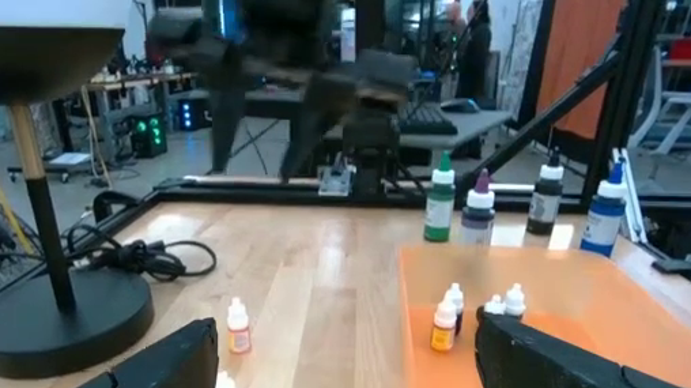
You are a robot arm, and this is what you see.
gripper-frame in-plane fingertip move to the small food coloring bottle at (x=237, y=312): Left 0.066 m, then down 0.122 m.
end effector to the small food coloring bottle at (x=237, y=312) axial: 0.236 m.
